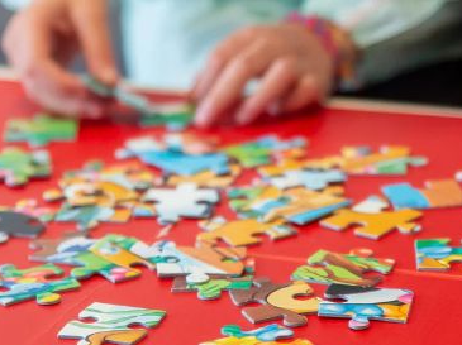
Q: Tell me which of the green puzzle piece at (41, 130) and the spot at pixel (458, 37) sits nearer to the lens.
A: That would be the green puzzle piece at (41, 130).
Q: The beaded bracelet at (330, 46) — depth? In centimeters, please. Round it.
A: The beaded bracelet at (330, 46) sits about 106 cm away.
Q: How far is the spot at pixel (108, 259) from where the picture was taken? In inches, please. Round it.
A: Estimated at 30 in.
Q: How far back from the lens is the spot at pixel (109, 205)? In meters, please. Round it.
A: That's 0.84 m.
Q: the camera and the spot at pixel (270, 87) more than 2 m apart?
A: no
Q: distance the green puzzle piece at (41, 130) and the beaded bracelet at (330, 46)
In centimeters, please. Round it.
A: 20 cm or so.
